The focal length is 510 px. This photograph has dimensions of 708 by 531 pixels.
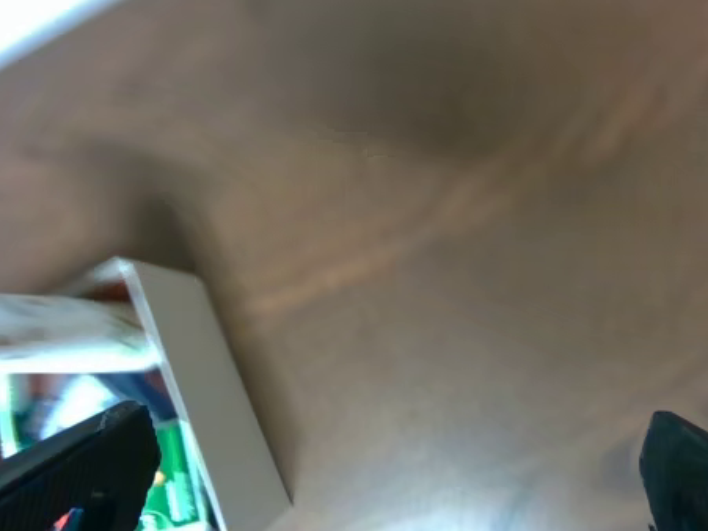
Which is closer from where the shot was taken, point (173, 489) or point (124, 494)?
point (124, 494)

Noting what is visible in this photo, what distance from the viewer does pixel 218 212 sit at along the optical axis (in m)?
0.420

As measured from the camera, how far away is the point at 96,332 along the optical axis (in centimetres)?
31.1

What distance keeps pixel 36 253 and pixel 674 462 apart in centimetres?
49.6

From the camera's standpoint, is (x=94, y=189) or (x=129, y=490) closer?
(x=129, y=490)

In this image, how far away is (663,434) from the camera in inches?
3.33

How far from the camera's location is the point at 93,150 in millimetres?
457

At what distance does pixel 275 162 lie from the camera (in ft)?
1.363

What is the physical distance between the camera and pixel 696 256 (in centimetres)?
33.1

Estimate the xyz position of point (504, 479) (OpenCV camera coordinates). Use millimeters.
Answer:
(103, 146, 340)

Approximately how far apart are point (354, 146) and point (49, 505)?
356mm

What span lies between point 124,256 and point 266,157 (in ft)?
0.470

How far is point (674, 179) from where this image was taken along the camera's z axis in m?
0.342

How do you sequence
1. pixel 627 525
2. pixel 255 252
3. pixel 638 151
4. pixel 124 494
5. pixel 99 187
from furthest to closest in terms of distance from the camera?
pixel 99 187, pixel 255 252, pixel 638 151, pixel 627 525, pixel 124 494

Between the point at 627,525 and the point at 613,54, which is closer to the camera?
the point at 627,525

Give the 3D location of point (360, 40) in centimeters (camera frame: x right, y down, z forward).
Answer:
(0.6, -18.4, 41.5)

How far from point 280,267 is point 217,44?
0.206 meters

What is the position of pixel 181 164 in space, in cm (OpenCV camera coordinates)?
(-14.3, -8.4, 43.5)

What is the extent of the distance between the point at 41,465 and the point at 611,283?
0.350m

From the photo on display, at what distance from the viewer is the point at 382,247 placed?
0.384 meters

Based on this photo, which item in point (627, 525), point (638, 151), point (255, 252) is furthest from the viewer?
point (255, 252)

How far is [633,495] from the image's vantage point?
0.319 m

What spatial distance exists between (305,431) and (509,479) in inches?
5.83
